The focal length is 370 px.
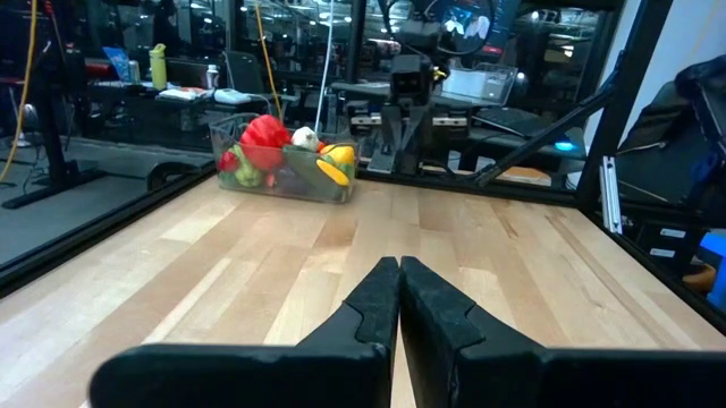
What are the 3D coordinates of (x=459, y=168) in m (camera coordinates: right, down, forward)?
(0.271, -0.115, 1.065)

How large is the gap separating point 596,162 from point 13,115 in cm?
313.7

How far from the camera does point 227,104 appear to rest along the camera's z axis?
1919 millimetres

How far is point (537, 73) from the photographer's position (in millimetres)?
3362

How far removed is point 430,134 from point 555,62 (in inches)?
135.37

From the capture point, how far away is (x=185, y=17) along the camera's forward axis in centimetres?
303.8

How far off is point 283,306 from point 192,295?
0.090 meters

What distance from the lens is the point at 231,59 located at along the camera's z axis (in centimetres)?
269.2

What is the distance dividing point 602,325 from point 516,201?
379 mm

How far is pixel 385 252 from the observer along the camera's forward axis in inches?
18.95

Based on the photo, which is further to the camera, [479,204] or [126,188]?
[126,188]

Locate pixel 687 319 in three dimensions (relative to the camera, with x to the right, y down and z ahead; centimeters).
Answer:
(36.3, 12.5, 41.0)

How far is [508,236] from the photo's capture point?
22.43 inches

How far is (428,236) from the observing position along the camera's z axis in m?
0.539

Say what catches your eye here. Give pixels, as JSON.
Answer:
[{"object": "clear plastic bin", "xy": [285, 192]}]

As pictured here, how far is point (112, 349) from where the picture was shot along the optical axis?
0.286 m

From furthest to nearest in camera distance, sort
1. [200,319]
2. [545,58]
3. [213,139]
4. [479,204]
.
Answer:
[545,58] → [479,204] → [213,139] → [200,319]
